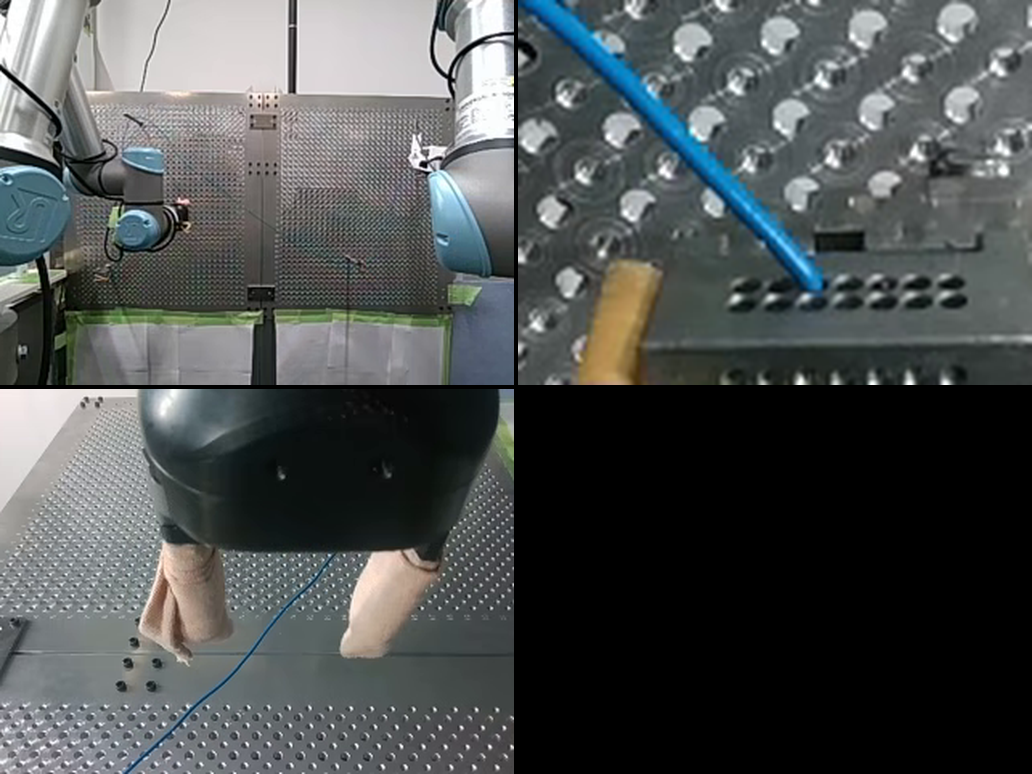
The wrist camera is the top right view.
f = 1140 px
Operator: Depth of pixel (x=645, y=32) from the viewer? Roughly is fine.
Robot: 12 in
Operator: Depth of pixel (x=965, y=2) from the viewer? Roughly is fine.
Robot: 11 in
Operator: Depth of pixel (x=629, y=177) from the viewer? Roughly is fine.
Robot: 13 in
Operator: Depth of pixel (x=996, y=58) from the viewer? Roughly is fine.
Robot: 12 in
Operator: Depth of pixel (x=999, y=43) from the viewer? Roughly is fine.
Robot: 11 in
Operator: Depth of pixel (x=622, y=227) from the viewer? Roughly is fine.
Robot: 13 in
